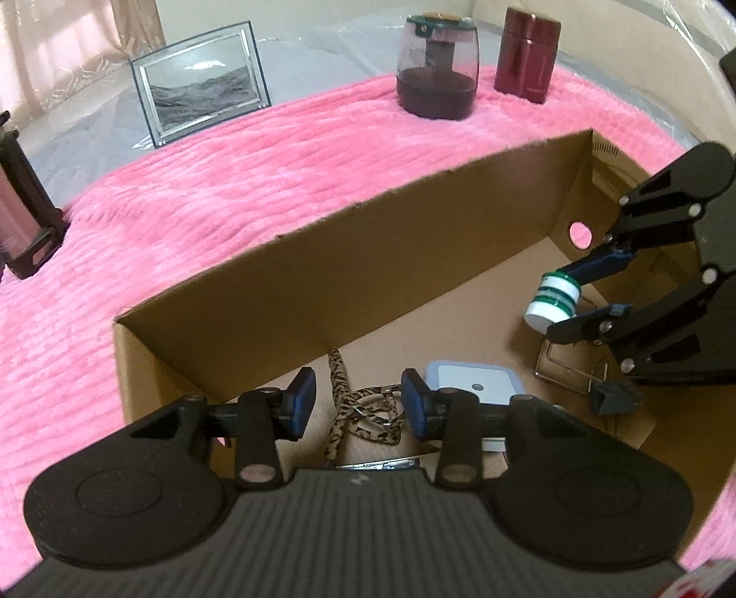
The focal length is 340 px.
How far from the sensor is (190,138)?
0.45 m

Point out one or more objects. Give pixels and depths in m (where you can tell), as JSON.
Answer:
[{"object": "open box", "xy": [322, 285], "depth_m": 0.187}, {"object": "maroon canister", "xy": [529, 55], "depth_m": 0.469}, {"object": "leopard-print band", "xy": [338, 400]}, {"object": "pink plush cover", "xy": [184, 193], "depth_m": 0.356}, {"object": "dark-based jar", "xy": [437, 74], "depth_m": 0.413}, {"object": "dark binder clip", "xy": [614, 398], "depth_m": 0.200}]

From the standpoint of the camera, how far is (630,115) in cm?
53.8

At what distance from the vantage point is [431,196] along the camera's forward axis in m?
0.17

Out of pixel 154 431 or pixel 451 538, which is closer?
pixel 451 538

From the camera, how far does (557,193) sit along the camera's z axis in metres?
0.24

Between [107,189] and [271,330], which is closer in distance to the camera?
[271,330]

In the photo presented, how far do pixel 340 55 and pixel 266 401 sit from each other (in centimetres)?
85.8

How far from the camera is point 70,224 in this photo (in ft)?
1.22

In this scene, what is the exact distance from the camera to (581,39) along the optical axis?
0.76 m

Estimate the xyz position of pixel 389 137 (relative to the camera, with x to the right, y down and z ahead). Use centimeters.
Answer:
(3.9, -20.3, 41.9)

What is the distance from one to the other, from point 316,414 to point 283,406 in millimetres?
134

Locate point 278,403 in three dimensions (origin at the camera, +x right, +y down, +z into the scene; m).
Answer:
(-0.027, 0.037, 0.107)

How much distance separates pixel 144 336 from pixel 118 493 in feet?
0.37

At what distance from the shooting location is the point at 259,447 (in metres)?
0.07

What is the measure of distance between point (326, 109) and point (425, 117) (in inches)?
6.02

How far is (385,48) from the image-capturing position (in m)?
0.72

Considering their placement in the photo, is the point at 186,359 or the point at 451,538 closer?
the point at 451,538
